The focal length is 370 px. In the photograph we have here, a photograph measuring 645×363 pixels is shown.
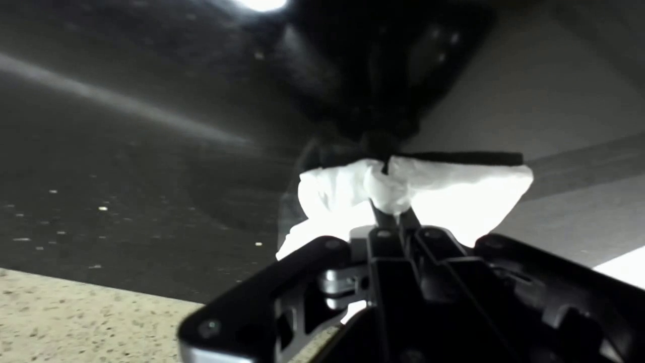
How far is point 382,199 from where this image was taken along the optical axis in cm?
14.7

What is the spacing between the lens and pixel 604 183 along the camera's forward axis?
0.571ft

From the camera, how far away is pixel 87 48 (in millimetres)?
111

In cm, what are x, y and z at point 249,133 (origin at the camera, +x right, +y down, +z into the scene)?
(-2.8, -1.8, 13.7)

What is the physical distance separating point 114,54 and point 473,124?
0.126m

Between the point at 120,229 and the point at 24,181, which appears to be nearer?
the point at 24,181

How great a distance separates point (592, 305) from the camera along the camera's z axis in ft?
0.316

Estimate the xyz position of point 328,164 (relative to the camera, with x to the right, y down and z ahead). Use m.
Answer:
(0.002, -0.007, 0.152)

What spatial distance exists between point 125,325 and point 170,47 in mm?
221

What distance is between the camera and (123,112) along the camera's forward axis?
0.127 metres

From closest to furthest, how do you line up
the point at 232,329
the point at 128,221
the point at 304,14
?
the point at 232,329
the point at 304,14
the point at 128,221

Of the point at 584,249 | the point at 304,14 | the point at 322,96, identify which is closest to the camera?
the point at 304,14

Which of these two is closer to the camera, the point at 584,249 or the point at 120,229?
the point at 120,229

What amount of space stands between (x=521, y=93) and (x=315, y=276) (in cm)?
9.8

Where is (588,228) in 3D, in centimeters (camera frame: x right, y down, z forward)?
(14.6, 2.5, 20.4)

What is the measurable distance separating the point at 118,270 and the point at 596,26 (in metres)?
0.239

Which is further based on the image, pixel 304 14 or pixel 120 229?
pixel 120 229

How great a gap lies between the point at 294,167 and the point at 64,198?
0.098 meters

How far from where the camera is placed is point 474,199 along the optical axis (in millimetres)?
165

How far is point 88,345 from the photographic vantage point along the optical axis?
0.241m

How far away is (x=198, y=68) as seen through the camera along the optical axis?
0.117 m

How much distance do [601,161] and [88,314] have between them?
0.309 metres

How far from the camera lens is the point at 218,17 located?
105mm
